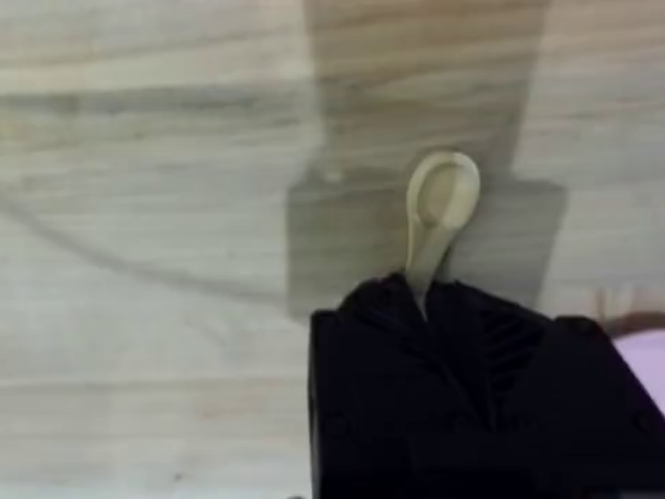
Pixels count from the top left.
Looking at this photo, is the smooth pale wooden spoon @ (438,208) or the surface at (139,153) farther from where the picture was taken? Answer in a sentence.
Ranking the smooth pale wooden spoon @ (438,208) and the surface at (139,153) by depth, the farther comes out as the smooth pale wooden spoon @ (438,208).
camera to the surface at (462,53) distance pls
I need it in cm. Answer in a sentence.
The camera is separated from the surface at (462,53) by 16.6 cm.
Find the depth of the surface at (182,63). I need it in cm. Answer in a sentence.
From where the picture was taken, the surface at (182,63) is about 16.3 cm away.
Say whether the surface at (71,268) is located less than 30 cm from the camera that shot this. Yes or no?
Yes.
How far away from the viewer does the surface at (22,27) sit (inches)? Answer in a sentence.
The surface at (22,27) appears at a camera distance of 6.1 in.
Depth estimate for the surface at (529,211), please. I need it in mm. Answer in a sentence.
Seen from the camera, the surface at (529,211) lies at a depth of 197 mm.
